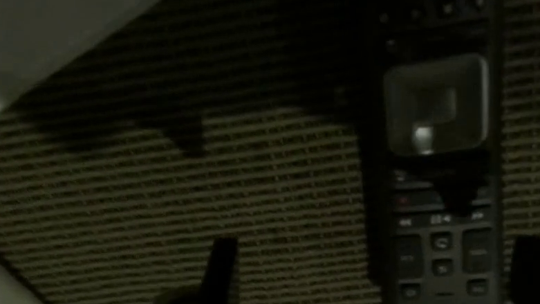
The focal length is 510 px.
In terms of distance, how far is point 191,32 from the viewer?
19.2 cm

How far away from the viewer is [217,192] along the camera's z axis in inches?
8.40

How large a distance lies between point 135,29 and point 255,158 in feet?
0.22

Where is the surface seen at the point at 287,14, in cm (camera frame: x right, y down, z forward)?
(0.7, -4.9, 18.8)

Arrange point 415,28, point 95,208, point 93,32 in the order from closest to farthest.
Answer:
point 415,28
point 93,32
point 95,208

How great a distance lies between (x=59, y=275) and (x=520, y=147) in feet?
0.68

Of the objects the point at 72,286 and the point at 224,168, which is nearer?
the point at 224,168

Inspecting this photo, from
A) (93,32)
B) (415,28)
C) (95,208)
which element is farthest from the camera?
(95,208)

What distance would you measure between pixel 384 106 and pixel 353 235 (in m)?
0.07

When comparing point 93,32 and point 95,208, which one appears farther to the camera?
point 95,208

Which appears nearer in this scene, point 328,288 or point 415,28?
point 415,28

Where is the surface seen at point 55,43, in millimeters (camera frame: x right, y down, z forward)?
(-80, -40, 197)

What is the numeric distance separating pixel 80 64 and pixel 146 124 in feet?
0.11

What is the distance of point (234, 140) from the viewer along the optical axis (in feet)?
0.67

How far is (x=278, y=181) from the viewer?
0.689ft

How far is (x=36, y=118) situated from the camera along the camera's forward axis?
8.22 inches

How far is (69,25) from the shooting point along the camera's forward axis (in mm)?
194

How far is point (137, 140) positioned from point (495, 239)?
5.73 inches

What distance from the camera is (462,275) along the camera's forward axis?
0.20 meters

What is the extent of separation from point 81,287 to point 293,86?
0.14 meters

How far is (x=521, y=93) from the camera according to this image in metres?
0.19

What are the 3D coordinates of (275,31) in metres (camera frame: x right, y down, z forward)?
(0.002, -0.044, 0.190)

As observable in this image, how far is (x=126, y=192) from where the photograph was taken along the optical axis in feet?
0.71
